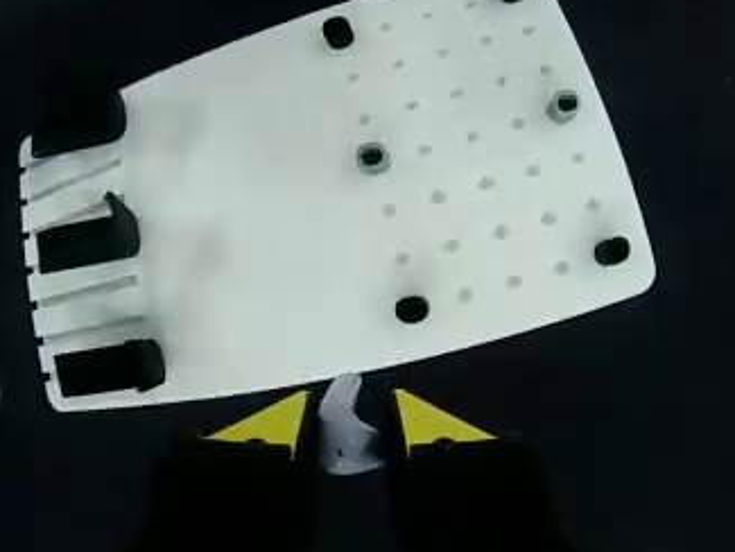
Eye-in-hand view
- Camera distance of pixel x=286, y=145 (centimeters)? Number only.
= 19.4
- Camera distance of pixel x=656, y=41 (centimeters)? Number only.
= 17.1
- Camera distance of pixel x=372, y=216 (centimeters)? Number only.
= 18.7
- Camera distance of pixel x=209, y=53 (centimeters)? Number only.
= 20.2
